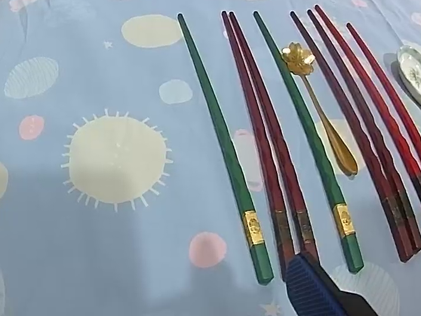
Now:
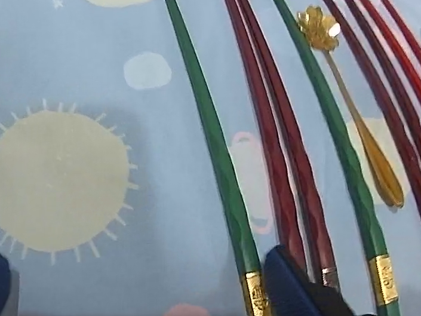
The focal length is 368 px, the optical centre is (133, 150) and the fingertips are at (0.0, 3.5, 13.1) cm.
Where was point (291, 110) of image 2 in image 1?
[275, 116]
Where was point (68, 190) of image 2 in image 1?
[125, 165]
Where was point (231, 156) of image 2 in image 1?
[233, 144]
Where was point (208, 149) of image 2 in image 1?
[218, 140]
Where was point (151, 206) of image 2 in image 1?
[181, 174]
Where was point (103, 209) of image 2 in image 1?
[149, 176]
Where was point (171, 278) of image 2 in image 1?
[196, 218]
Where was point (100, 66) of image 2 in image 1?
[141, 88]
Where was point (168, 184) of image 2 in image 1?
[192, 162]
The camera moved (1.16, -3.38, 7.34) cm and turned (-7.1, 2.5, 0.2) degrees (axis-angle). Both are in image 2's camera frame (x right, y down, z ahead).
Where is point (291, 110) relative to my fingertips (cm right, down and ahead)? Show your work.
Match in image 1: (275, 116)
Lens distortion: significant, but it mostly cancels in the depth
Without the rotation = (275, 116) rotated by (7.1, -2.5, -0.2) degrees = (259, 70)
Shift in y = 70 - 110 = -40 px
Pixels from centre = 70 - 150 = -80 px
Depth = (focal length * move down - pixels from centre * move ahead) / shift = (368 * (-3.38) - (-80) * 7.34) / (-40) = (-1243.84 - (-587.2)) / (-40) = -656.64 / (-40) = 16.4 cm
Right of the camera ~ 7.5 cm
Down from the camera ~ -1.9 cm
From the fingertips = (right, down, depth) - fingertips = (7.5, -1.9, 16.4) - (0.0, 3.5, 13.1) = (7.5, -5.4, 3.3) cm
Between the fingers? no
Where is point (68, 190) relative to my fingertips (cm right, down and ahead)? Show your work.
Match in image 1: (125, 165)
Lens distortion: small
Without the rotation = (125, 165) rotated by (7.1, -2.5, -0.2) degrees = (109, 119)
Shift in y = 119 - 190 = -71 px
Pixels from centre = 119 - 150 = -31 px
Depth = (focal length * move down - pixels from centre * move ahead) / shift = (368 * (-3.38) - (-31) * 7.34) / (-71) = (-1243.84 - (-227.54)) / (-71) = -1016.3 / (-71) = 14.3 cm
Right of the camera = (x - centre x) * depth / focal length = (68 - 133) * 14.3 / 368 = -2.5 cm
Down from the camera = (y - centre y) * depth / focal length = (190 - 150) * 14.3 / 368 = 1.6 cm
From the fingertips = (right, down, depth) - fingertips = (-2.5, 1.6, 14.3) - (0.0, 3.5, 13.1) = (-2.5, -1.9, 1.2) cm
Between the fingers? no
